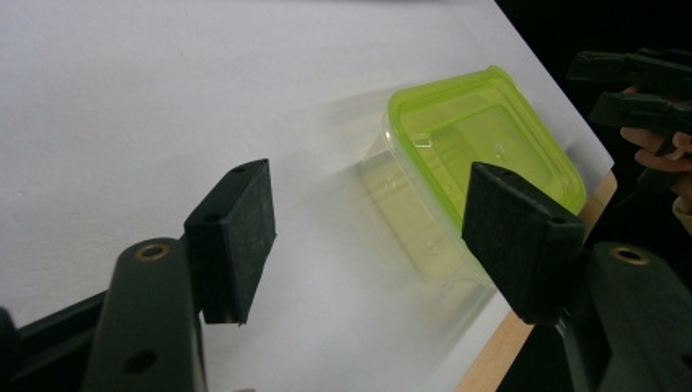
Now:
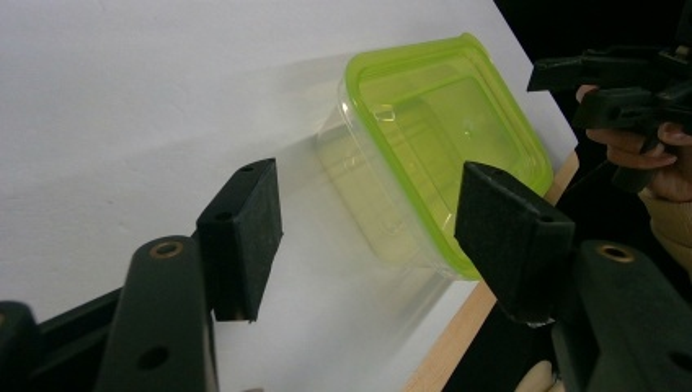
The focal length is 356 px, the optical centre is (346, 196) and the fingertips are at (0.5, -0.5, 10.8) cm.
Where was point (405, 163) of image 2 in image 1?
[443, 184]
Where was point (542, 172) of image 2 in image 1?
[575, 190]
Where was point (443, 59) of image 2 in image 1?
[473, 90]
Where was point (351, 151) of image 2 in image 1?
[392, 175]
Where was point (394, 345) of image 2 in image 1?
[435, 359]
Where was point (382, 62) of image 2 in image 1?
[420, 96]
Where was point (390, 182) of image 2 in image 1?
[432, 200]
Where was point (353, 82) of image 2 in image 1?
[394, 114]
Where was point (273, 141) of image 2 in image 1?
[321, 169]
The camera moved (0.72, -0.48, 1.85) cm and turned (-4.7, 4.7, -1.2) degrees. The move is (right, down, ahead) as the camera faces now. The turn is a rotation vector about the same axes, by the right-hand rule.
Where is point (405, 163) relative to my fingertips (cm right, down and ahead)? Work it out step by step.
Same point in image 1: (443, 184)
Lens distortion: small
Corrected for the turn = (443, 184) rotated by (4.7, -4.7, 1.2) degrees = (413, 157)
Disparity in x = 413 - 405 = 8 px, too small to triangulate
Depth ≈ 15.5 cm
Right of the camera = (x - centre x) * depth / focal length = (405 - 346) * 15.5 / 356 = 2.6 cm
Down from the camera = (y - centre y) * depth / focal length = (163 - 196) * 15.5 / 356 = -1.4 cm
From the fingertips = (right, down, depth) - fingertips = (2.6, -1.4, 15.5) - (0.5, -0.5, 10.8) = (2.1, -0.9, 4.7) cm
Between the fingers? no
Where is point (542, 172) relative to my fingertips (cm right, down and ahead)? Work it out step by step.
Same point in image 1: (575, 190)
Lens distortion: small
Corrected for the turn = (575, 190) rotated by (4.7, -4.7, 1.2) degrees = (537, 166)
Disparity in y = 166 - 172 = -6 px, too small to triangulate
Depth ≈ 22.3 cm
Right of the camera = (x - centre x) * depth / focal length = (542 - 346) * 22.3 / 356 = 12.3 cm
Down from the camera = (y - centre y) * depth / focal length = (172 - 196) * 22.3 / 356 = -1.5 cm
From the fingertips = (right, down, depth) - fingertips = (12.3, -1.5, 22.3) - (0.5, -0.5, 10.8) = (11.8, -1.0, 11.5) cm
Between the fingers? no
